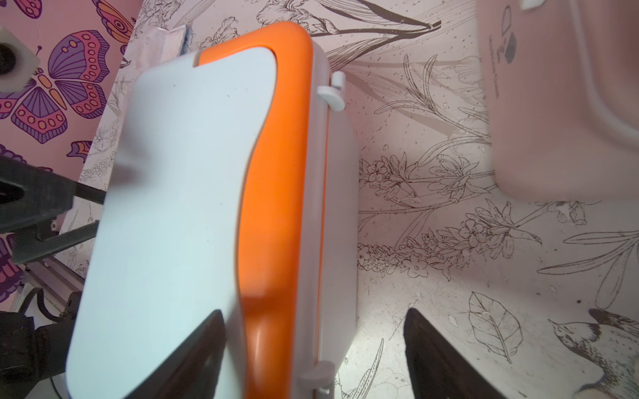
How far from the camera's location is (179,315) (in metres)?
0.109

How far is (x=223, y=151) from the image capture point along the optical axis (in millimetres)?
118

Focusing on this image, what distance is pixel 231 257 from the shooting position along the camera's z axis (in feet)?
0.341

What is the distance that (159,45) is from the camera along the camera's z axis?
45.7cm

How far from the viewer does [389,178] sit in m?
0.237

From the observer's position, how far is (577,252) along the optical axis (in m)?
0.173

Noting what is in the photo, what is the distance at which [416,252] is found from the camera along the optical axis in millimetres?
214

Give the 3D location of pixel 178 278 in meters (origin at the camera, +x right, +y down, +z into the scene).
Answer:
(-0.068, 0.039, 0.114)

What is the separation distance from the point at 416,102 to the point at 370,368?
253 millimetres

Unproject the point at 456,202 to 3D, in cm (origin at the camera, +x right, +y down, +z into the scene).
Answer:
(13.4, 0.6, 21.0)

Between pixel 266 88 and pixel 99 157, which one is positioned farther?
pixel 99 157

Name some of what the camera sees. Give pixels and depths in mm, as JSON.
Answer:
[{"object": "orange handle", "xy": [276, 172], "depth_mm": 105}]

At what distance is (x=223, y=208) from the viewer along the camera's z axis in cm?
11.1

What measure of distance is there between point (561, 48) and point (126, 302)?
0.828 feet

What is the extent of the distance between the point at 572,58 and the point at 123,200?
24.8cm

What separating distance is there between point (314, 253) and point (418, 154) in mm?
178

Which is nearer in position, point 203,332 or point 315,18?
point 203,332

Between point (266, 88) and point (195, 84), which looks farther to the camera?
point (195, 84)
